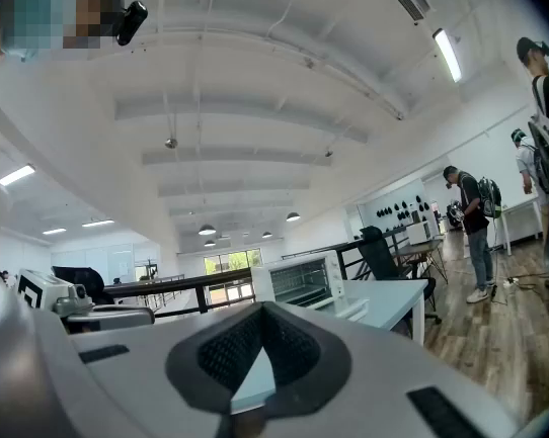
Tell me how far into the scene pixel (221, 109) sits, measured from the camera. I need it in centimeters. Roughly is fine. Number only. 229
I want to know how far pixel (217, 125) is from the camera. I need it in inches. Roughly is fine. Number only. 106
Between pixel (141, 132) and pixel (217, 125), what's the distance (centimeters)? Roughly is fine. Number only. 152
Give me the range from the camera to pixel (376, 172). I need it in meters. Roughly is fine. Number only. 3.85
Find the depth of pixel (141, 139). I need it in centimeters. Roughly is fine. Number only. 228
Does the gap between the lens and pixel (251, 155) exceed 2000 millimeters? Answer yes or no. yes
